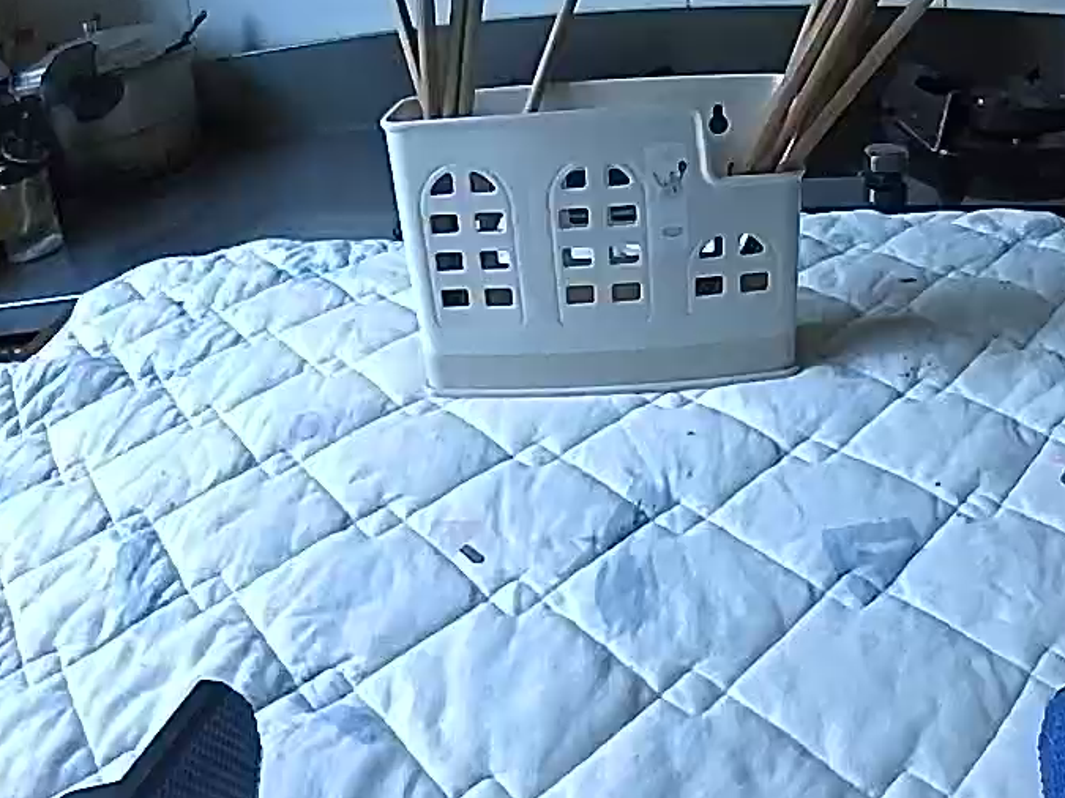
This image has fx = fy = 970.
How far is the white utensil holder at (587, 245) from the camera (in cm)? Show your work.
Actual size ~ 18.7 cm
Edges: (406, 246), (796, 227)
Apparent size = sqrt((796 - 406)**2 + (246 - 227)**2) = 390 px
Distance = focal length * actual size / apparent size = 970 * 18.7 / 390 = 46.5 cm
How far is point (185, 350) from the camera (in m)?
0.56
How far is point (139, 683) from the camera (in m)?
0.31
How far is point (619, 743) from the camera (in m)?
0.29
